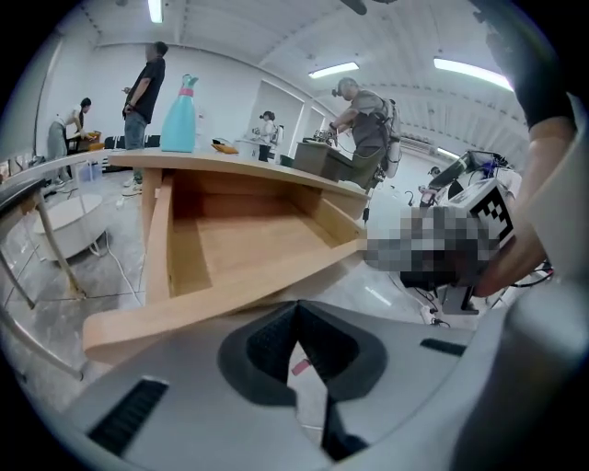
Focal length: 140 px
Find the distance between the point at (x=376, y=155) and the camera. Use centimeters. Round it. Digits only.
106
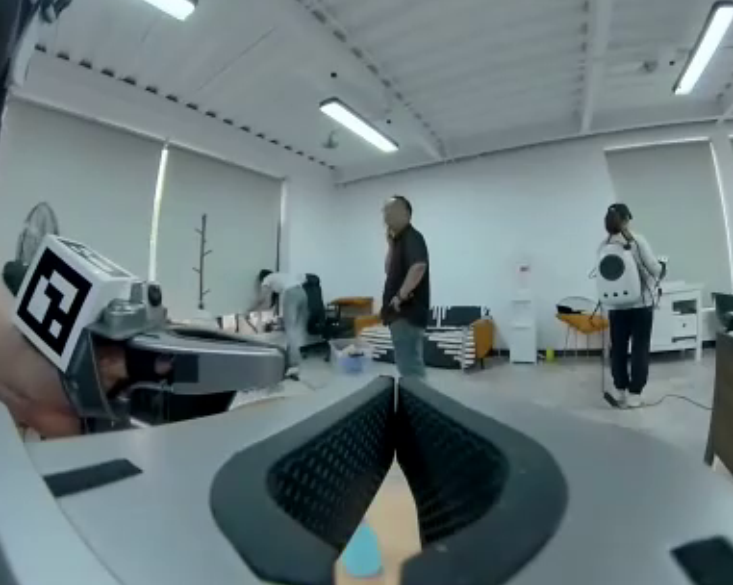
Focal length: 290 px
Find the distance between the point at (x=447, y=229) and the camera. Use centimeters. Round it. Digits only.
350
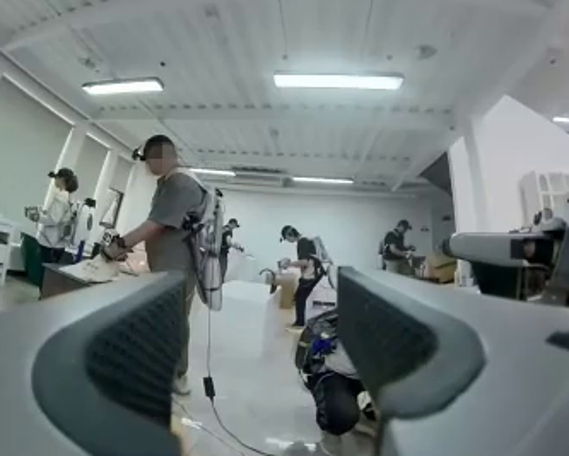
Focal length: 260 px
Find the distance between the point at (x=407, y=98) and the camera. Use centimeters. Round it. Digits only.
250
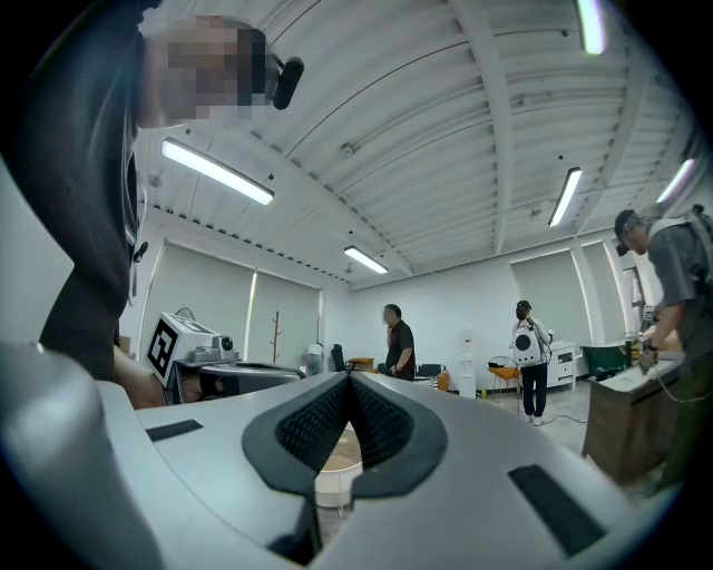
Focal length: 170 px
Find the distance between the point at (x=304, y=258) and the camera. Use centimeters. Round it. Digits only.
318
